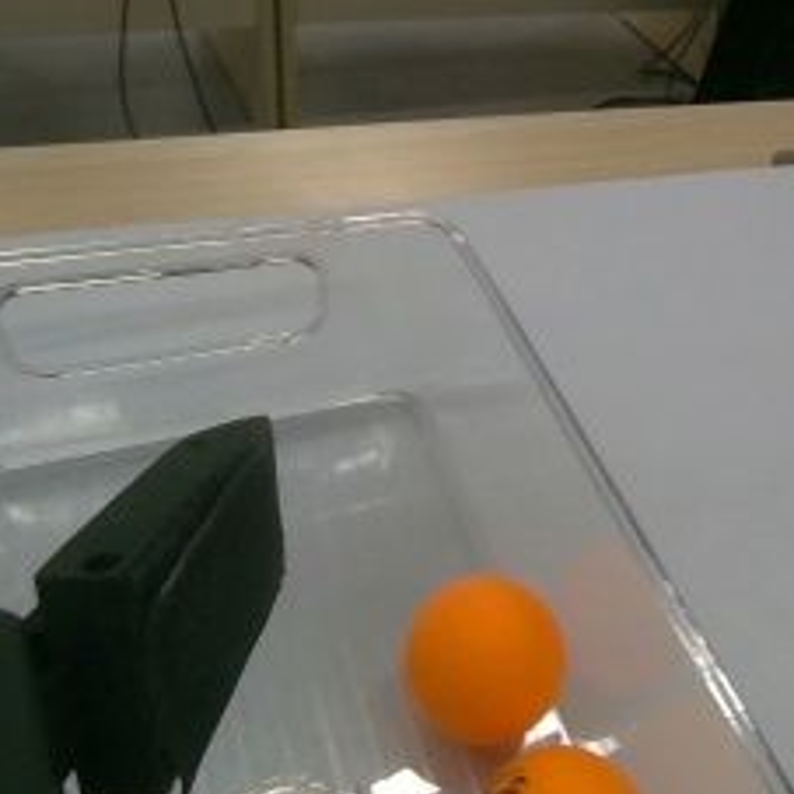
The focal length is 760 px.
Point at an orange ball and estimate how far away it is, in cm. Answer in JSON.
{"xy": [484, 645], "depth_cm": 17.2}
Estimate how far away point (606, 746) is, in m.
0.205
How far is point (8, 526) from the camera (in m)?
0.220
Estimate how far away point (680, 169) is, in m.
0.456
